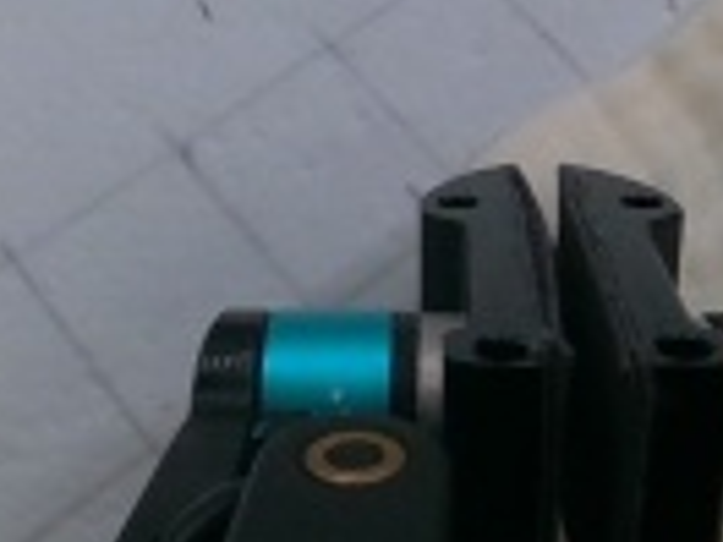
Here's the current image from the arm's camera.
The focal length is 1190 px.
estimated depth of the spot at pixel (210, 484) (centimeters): 7.7
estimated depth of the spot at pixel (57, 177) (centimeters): 12.2
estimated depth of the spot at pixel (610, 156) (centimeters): 12.4
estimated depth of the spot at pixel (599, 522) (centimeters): 8.3
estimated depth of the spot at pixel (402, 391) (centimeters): 8.2
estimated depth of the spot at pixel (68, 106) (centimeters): 12.5
